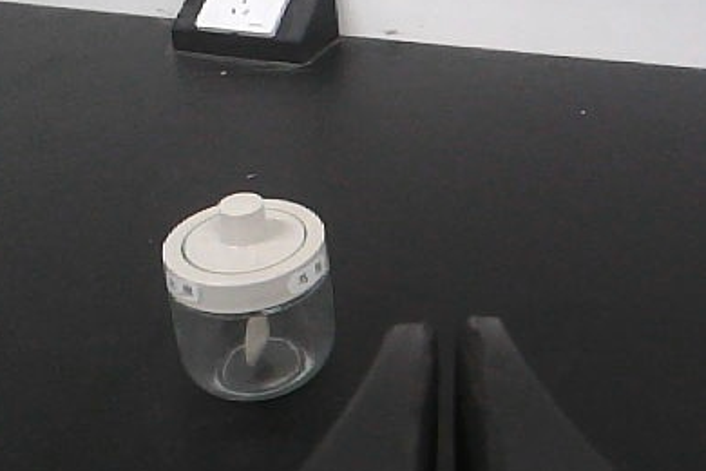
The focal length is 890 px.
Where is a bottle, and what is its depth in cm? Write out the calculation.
Position in the image: (247, 263)
Edges: (237, 195), (263, 398)
Apparent span = √((263 − 237)² + (398 − 195)²) = 205 px
Actual span ≈ 10.4 cm
Depth = focal length × actual span / apparent span = 890 × 10.4 / 205 = 45.2 cm
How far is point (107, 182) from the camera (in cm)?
68.2
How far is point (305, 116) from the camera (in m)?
0.77
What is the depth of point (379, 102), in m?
0.80
